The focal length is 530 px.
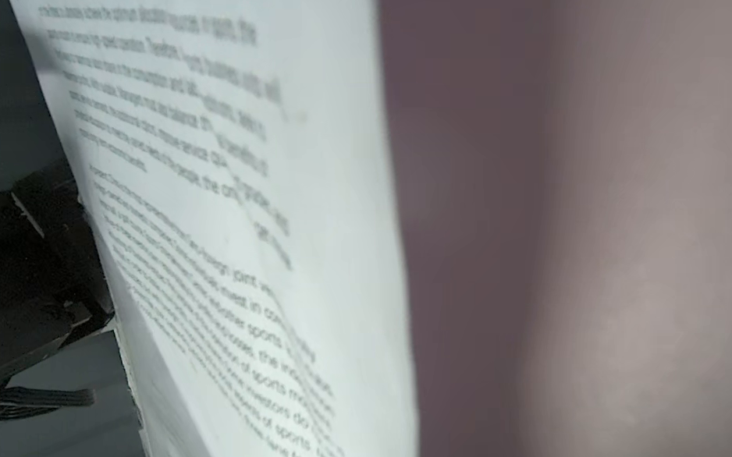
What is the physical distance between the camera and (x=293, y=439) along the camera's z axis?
0.121m

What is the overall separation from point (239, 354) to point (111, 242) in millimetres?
105

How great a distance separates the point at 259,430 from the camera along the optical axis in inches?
5.36

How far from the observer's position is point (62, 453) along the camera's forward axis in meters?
0.597

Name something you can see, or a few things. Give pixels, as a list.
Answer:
- folder (730, 240)

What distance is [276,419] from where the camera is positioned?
0.126m

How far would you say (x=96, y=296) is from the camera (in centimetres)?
24.3

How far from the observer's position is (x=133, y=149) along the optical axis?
153 mm

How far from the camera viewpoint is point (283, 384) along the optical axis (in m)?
0.118

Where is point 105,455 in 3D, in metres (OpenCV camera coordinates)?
(-0.309, 0.257, 0.625)

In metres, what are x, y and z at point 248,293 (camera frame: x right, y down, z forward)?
(-0.025, 0.014, 0.115)

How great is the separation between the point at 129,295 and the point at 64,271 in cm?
5.2

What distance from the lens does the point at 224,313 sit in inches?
5.18
